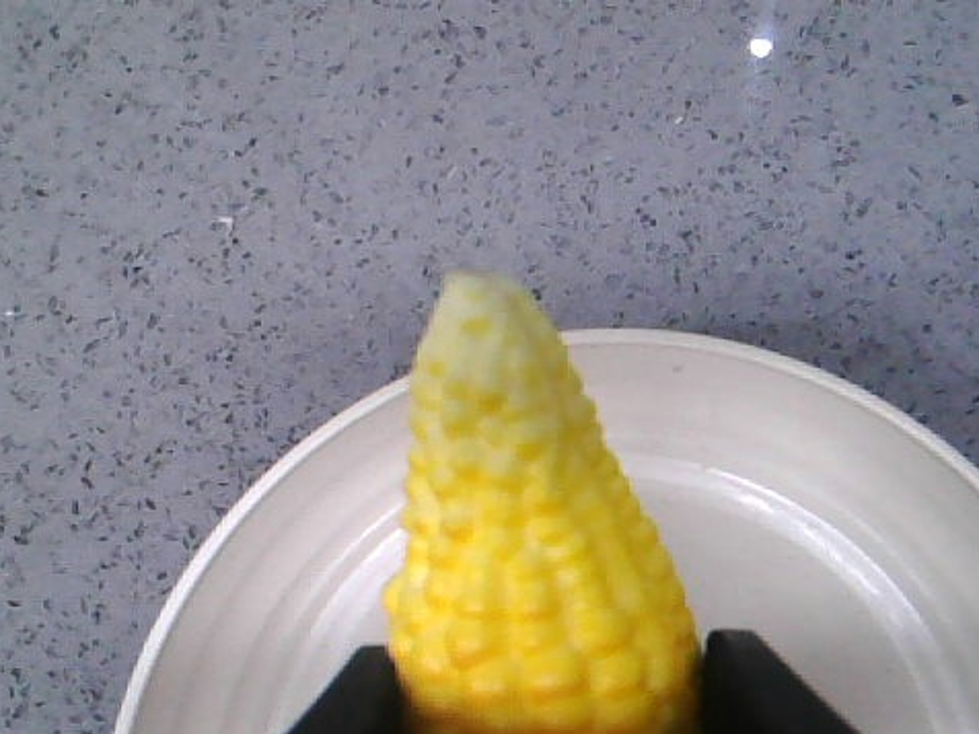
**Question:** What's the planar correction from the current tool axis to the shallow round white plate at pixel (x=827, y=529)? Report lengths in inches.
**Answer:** 2.4 inches to the right, 0.9 inches down.

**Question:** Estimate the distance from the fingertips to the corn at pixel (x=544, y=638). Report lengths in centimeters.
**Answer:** 2.1 centimeters.

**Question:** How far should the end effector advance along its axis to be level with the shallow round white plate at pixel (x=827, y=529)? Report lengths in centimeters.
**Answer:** 9.4 centimeters.

